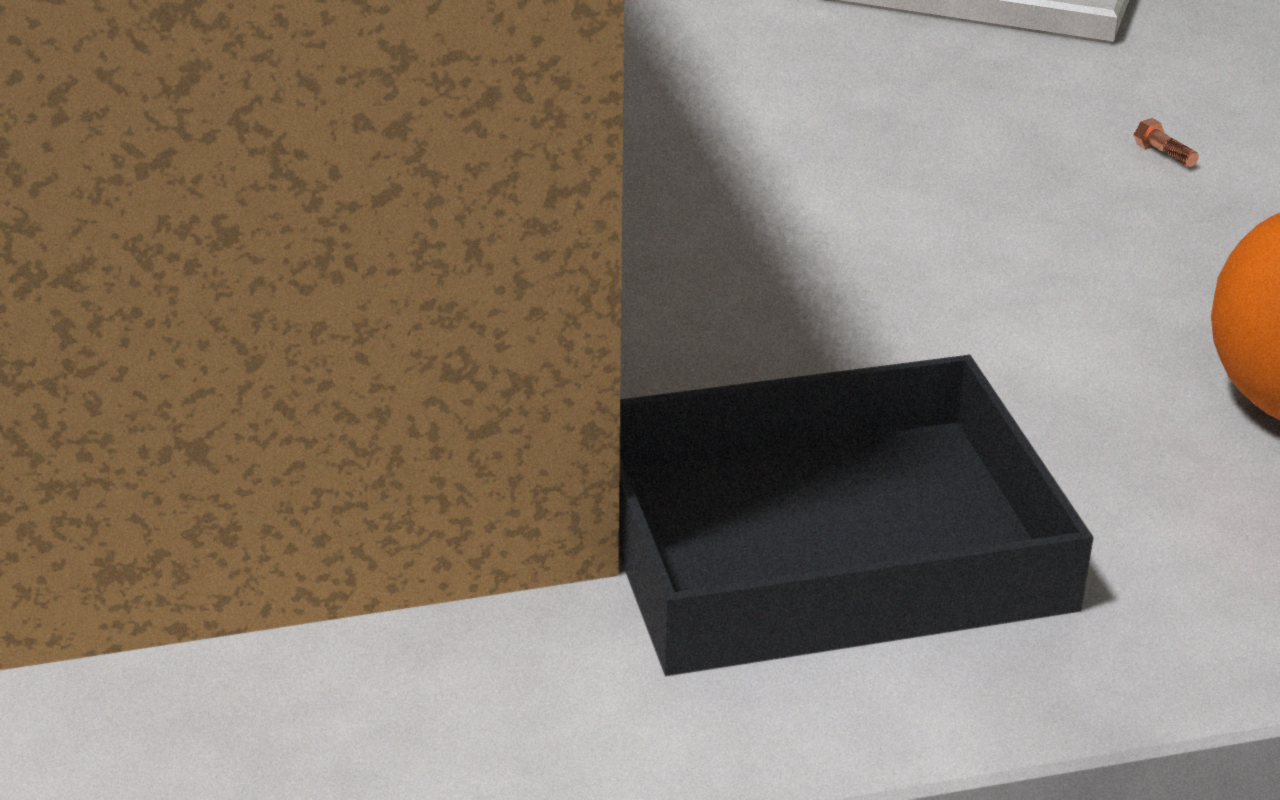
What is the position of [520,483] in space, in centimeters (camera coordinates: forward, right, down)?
(53.8, -3.0, 2.1)

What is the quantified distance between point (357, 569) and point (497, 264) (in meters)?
0.092

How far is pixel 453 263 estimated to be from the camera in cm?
49.8

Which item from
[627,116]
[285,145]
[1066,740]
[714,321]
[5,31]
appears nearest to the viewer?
[5,31]

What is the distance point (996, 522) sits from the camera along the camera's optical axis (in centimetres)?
57.9

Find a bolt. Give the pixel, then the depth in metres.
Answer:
(1163, 142), 0.755 metres

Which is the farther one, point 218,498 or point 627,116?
point 627,116

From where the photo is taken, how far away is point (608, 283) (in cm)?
51.1

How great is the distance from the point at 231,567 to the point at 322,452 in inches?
1.56

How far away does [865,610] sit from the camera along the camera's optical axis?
1.756ft

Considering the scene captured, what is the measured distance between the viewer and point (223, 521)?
52.2cm

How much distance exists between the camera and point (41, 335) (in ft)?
1.578

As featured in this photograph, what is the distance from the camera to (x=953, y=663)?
0.537 m

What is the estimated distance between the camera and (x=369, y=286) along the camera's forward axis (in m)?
0.495

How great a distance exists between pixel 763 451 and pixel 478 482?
0.103 m

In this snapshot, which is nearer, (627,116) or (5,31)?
(5,31)

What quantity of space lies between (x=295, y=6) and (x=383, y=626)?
16.8 centimetres

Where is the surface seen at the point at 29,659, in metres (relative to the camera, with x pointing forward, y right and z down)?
(0.530, -0.151, 0.064)
